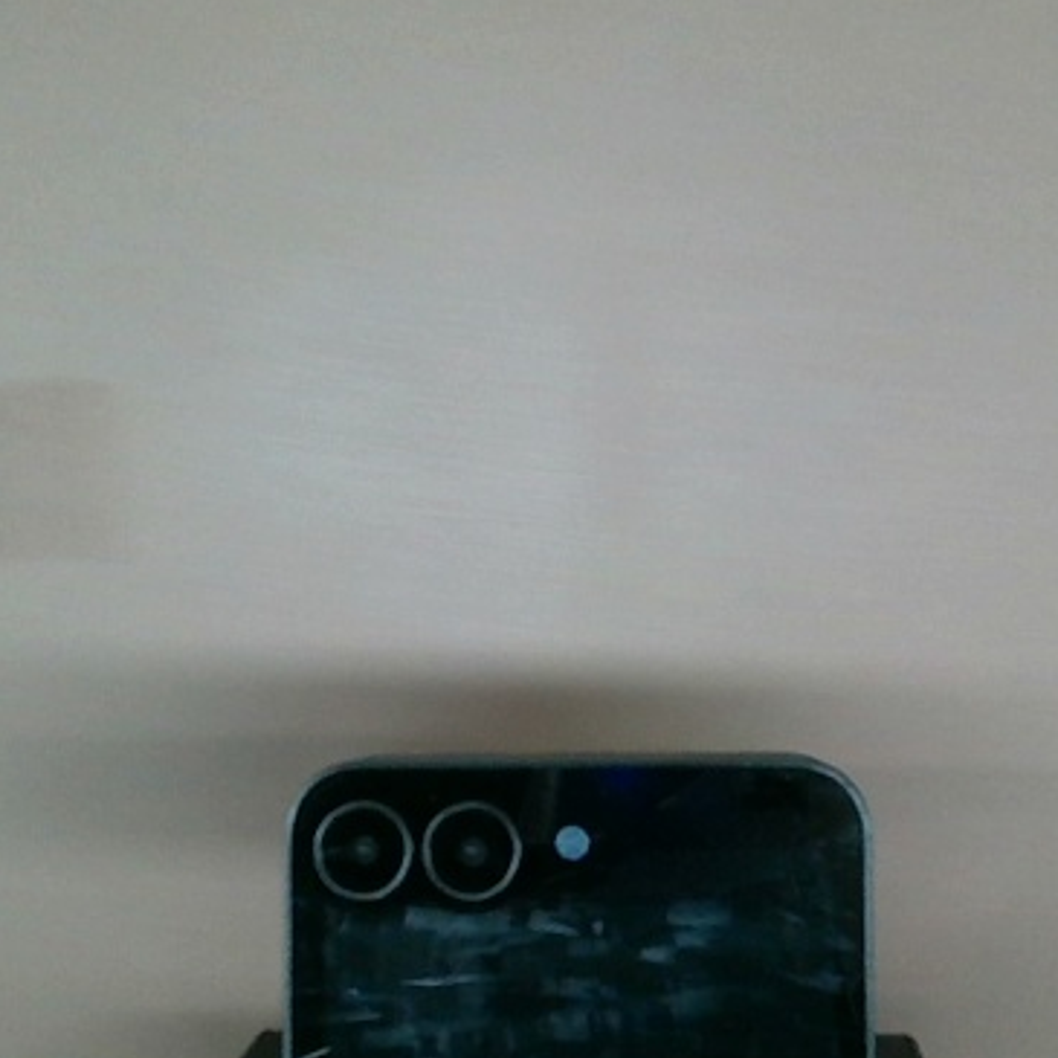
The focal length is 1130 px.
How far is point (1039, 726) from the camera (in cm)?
19.9
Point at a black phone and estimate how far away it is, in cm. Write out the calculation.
Position in the image: (578, 992)
Edge pixels: (288, 1049), (871, 1043)
Apparent size = √((871 − 288)² + (1049 − 1043)²) = 583 px
True size ≈ 6.9 cm
Depth = focal length × true size ÷ apparent size = 1130 × 6.9 ÷ 583 = 13.4 cm
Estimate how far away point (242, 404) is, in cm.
18.4
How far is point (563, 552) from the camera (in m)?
0.190
